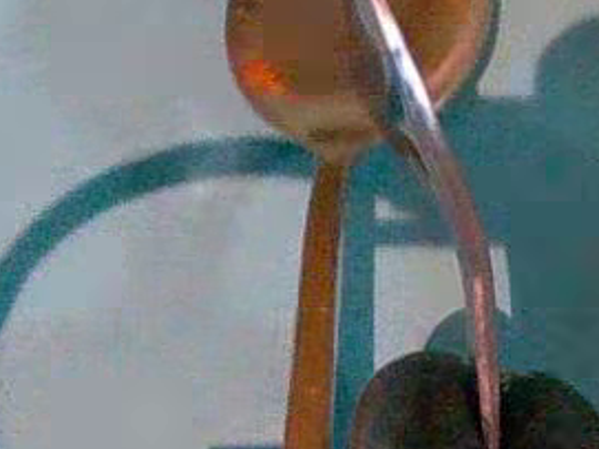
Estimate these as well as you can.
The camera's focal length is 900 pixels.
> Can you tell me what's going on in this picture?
A golden-brown spoon and a curved, shiny utensil cross in front of a pale surface with teal shadows, with dark rounded shapes at the bottom right.
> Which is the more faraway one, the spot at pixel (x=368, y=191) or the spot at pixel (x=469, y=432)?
I think the spot at pixel (x=368, y=191).
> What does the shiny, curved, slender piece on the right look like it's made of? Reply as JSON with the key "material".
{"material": "metal"}
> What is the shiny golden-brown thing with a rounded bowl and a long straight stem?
It is a spoon.
